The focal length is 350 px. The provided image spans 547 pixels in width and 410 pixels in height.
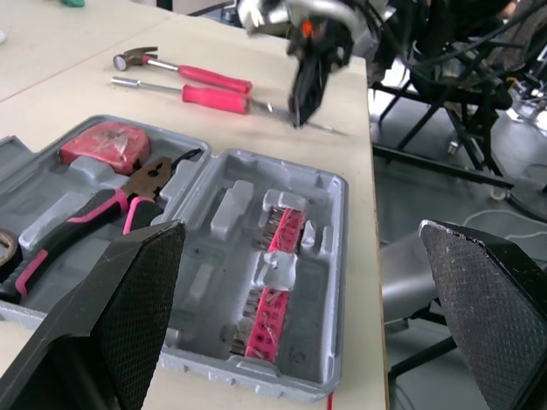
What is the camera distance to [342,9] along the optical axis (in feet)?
0.96

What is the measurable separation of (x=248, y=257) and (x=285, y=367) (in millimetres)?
75

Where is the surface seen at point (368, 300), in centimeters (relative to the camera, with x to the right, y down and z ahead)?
(6.2, 6.2, 22.8)

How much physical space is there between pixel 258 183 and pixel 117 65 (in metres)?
0.30

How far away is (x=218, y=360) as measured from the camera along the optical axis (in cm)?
16.1

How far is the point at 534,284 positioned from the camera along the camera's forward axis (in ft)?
0.21

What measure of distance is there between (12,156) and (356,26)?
0.30 metres

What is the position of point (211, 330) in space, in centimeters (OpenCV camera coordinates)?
(-3.4, 6.9, 18.9)

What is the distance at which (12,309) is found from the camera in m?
0.16

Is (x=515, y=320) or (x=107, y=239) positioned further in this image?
(x=107, y=239)

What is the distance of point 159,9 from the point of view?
72.7 centimetres

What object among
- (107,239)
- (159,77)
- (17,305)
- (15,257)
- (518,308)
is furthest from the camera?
(159,77)

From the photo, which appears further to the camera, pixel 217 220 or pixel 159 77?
pixel 159 77

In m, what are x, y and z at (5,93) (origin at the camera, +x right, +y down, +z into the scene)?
(-0.285, -0.119, 0.367)

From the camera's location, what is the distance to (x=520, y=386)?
0.203 ft

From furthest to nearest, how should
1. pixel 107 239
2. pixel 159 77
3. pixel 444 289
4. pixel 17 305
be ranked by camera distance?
1. pixel 159 77
2. pixel 107 239
3. pixel 17 305
4. pixel 444 289

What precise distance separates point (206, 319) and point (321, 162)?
211 millimetres

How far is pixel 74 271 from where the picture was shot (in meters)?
0.20

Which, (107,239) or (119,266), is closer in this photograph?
(119,266)

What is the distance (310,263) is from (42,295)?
0.16m

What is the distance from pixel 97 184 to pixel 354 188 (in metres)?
0.22

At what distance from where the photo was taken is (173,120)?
0.38 m

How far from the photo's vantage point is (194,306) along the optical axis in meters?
0.20
